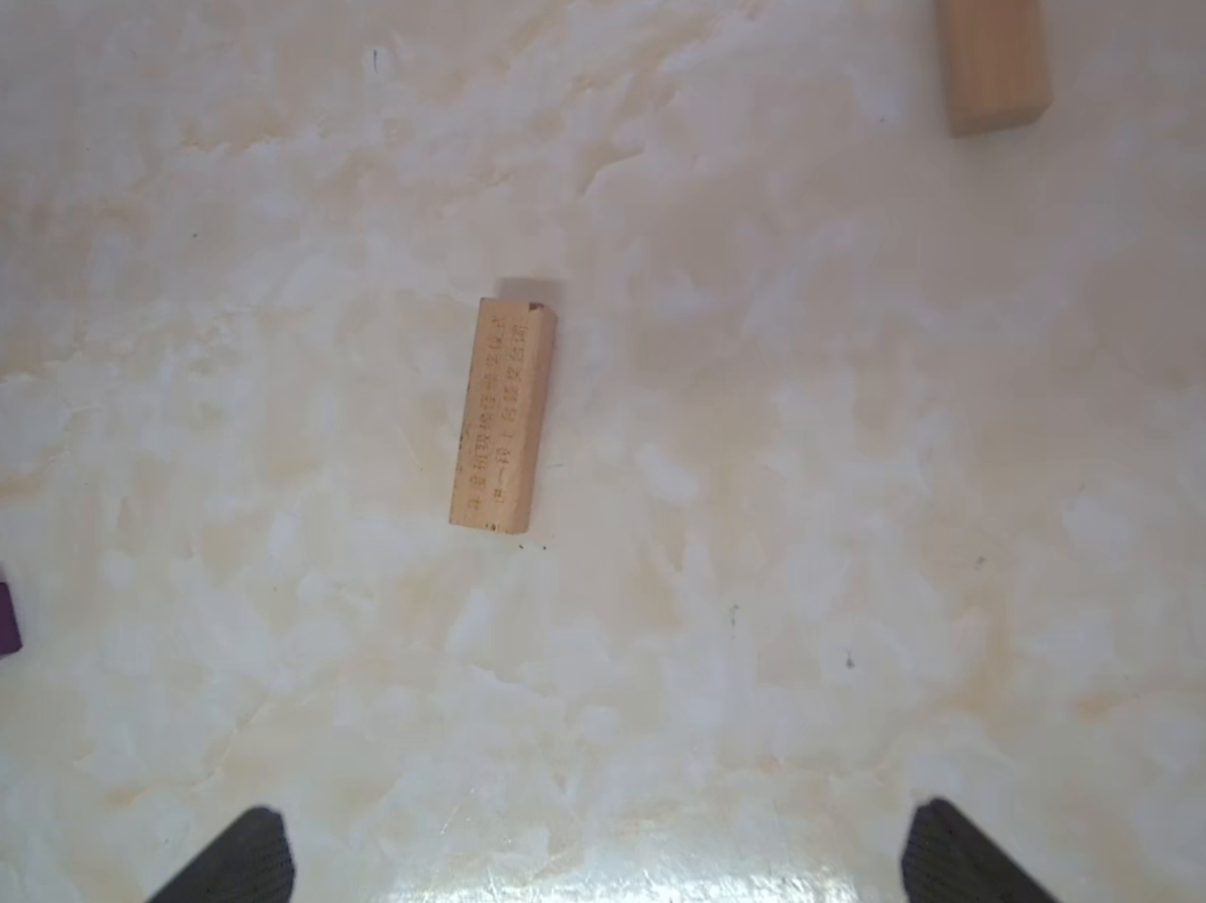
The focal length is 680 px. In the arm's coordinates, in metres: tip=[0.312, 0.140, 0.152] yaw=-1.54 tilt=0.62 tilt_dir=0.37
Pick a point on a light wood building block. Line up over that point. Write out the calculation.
Light wood building block: pixel (514, 325)
Going straight down, the gripper lands at: (682, 666)
Offset right in the image ≈ -0.055 m
Offset up in the image ≈ 0.108 m
Image right, in the arm's axes = (cos(yaw), sin(yaw)) = (cos(-1.54), sin(-1.54)) = (0.031, -1.000)
Image up, in the arm's axes = (-sin(yaw), cos(yaw)) = (1.000, 0.031)
Move = offset right × image right + offset up × image up = -0.055 × (0.031, -1.000) + 0.108 × (1.000, 0.031) = (0.106, 0.058) m
New position = tip + move = (0.312, 0.140) + (0.106, 0.058) = (0.418, 0.198) m
Length of the move = √(0.106² + 0.058²) = 0.121 m
Lined up before the move (within 0.02 m)? 0.121 ≥ 0.02, so no
